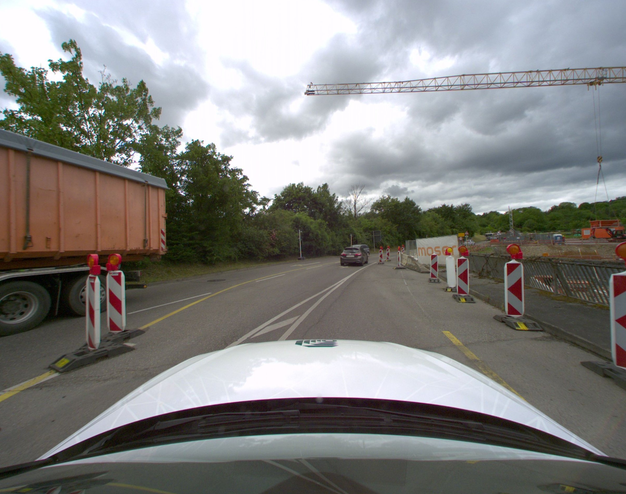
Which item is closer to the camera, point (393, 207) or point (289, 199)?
point (289, 199)

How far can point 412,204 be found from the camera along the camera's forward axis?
53470 millimetres

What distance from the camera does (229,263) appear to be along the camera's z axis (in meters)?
19.0

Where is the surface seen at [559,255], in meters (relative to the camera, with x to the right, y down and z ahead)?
(41.36, 1.44, 42.57)

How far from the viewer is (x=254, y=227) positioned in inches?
921

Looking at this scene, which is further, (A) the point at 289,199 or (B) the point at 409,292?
(A) the point at 289,199

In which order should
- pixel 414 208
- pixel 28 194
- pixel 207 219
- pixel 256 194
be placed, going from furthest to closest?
pixel 414 208 > pixel 256 194 > pixel 207 219 > pixel 28 194

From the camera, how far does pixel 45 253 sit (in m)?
5.34

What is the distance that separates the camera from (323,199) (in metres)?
39.8

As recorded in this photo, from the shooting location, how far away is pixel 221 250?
17.6 meters

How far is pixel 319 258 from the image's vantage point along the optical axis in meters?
28.0

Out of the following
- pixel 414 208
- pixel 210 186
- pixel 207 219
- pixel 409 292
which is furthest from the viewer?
pixel 414 208

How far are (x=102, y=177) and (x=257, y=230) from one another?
18257mm

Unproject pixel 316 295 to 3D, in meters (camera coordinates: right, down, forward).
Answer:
(0.09, 1.50, 8.00)

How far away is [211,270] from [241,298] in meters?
9.97

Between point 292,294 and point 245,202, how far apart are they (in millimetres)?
20418

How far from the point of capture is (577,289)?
249 inches

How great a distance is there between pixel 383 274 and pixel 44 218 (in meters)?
12.9

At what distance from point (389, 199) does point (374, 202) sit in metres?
3.42

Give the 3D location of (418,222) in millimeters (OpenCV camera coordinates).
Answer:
(22867, -5227, 54838)

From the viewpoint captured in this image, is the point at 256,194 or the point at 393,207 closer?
the point at 256,194

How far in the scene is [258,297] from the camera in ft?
25.5

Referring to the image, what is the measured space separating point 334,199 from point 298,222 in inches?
446
